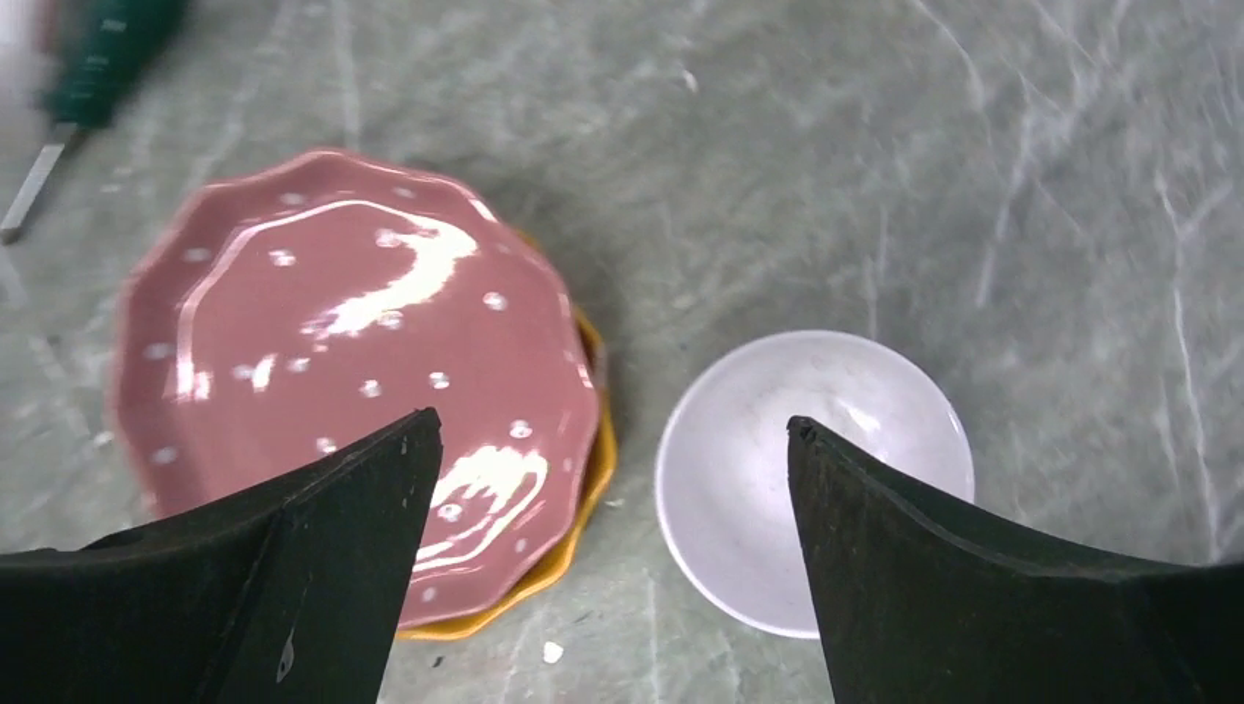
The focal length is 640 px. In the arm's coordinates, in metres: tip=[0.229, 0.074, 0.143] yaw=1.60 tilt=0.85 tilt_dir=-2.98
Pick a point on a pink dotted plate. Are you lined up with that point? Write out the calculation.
Pink dotted plate: pixel (344, 301)
Going straight down, the gripper lands at: (665, 383)
Offset right in the image ~ -0.127 m
Offset up in the image ~ 0.034 m
Image right, in the arm's axes = (cos(yaw), sin(yaw)) = (cos(1.60), sin(1.60)) = (-0.029, 1.000)
Image up, in the arm's axes = (-sin(yaw), cos(yaw)) = (-1.000, -0.029)
Move = offset right * image right + offset up * image up = -0.127 * (-0.029, 1.000) + 0.034 * (-1.000, -0.029) = (-0.030, -0.128) m
New position = tip + move = (0.229, 0.074) + (-0.030, -0.128) = (0.199, -0.054) m
Distance to move = sqrt((-0.030)**2 + (-0.128)**2) = 0.131 m
Lined up (within 0.02 m)? 0.131 >= 0.02, so no
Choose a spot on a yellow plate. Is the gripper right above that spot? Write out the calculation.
Yellow plate: pixel (451, 629)
Going straight down, the gripper lands at: (665, 383)
Offset right in the image ~ -0.088 m
Offset up in the image ~ -0.104 m
Image right, in the arm's axes = (cos(yaw), sin(yaw)) = (cos(1.60), sin(1.60)) = (-0.029, 1.000)
Image up, in the arm's axes = (-sin(yaw), cos(yaw)) = (-1.000, -0.029)
Move = offset right * image right + offset up * image up = -0.088 * (-0.029, 1.000) + (-0.104) * (-1.000, -0.029) = (0.107, -0.085) m
New position = tip + move = (0.229, 0.074) + (0.107, -0.085) = (0.336, -0.011) m
Distance to move = sqrt(0.107**2 + (-0.085)**2) = 0.137 m
Lined up (within 0.02 m)? 0.137 >= 0.02, so no
